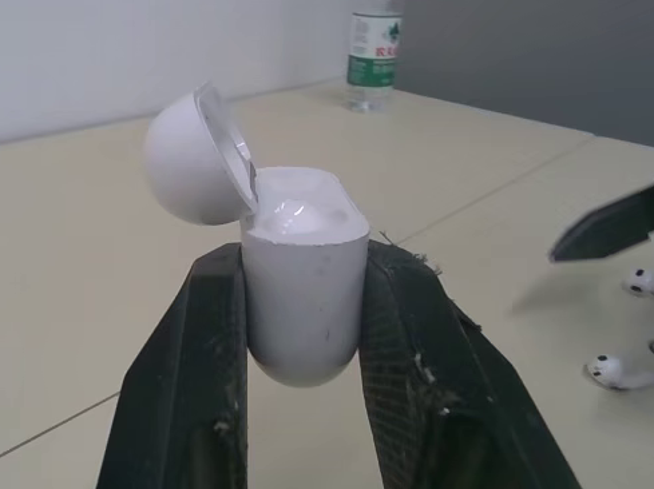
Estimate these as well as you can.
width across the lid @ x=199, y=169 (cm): 1.7
